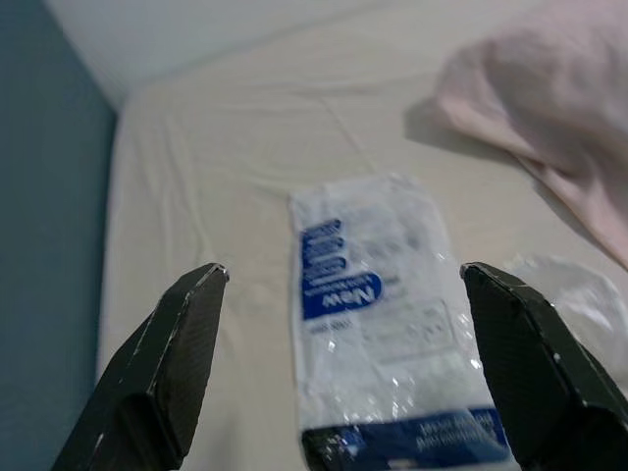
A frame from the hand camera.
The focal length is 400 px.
The bag at (378,314) lies at a distance from the spot at pixel (99,183) of about 48.1cm.
Between the spot at pixel (99,183) and the bag at (378,314), the greater distance from the camera belongs to the spot at pixel (99,183).
The spot at pixel (102,48) lies at roughly 75.2cm from the camera.
The distance between the lens and the spot at pixel (124,272) is 52.6cm.
The distance between the lens and the spot at pixel (237,307) is 46.4cm.
Of the spot at pixel (553,210) and the spot at pixel (396,403), the one in front from the camera's view is the spot at pixel (396,403).
The vector from the spot at pixel (553,210) to the spot at pixel (237,307) has a length of 36.3cm.
